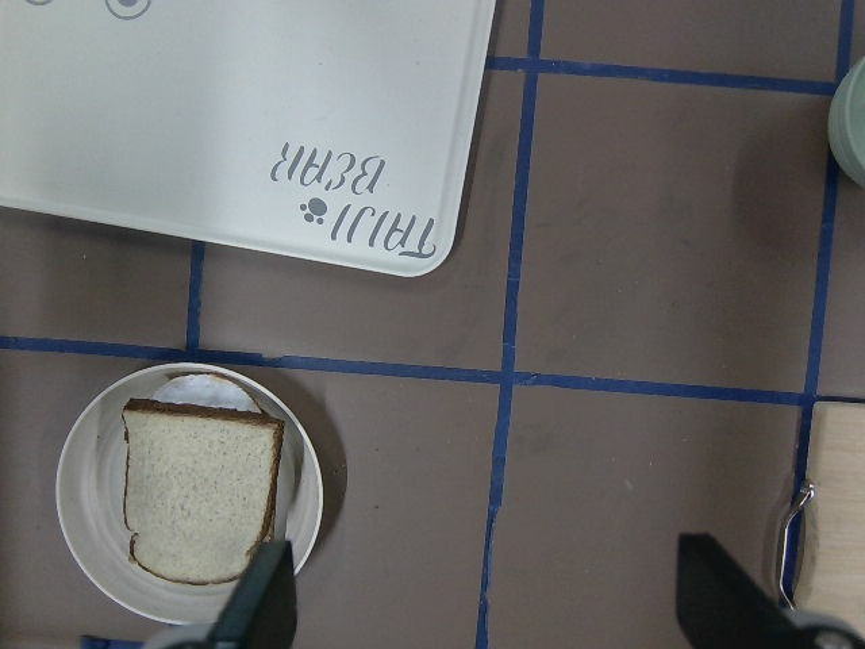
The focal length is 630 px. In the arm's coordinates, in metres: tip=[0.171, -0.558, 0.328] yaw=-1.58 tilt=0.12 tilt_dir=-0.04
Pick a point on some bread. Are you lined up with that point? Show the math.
Bread: pixel (203, 465)
Where the gripper would land: (451, 402)
Offset right in the image ≈ -0.179 m
Offset up in the image ≈ -0.036 m
Image right, in the arm's axes = (cos(yaw), sin(yaw)) = (cos(-1.58), sin(-1.58)) = (-0.009, -1.000)
Image up, in the arm's axes = (-sin(yaw), cos(yaw)) = (1.000, -0.009)
Move = offset right × image right + offset up × image up = -0.179 × (-0.009, -1.000) + (-0.036) × (1.000, -0.009) = (-0.034, 0.179) m
Target = tip + move = (0.171, -0.558) + (-0.034, 0.179) = (0.137, -0.379) m
Distance to move = √((-0.034)² + 0.179²) = 0.182 m
Lined up (within 0.02 m)? 0.182 ≥ 0.02, so no
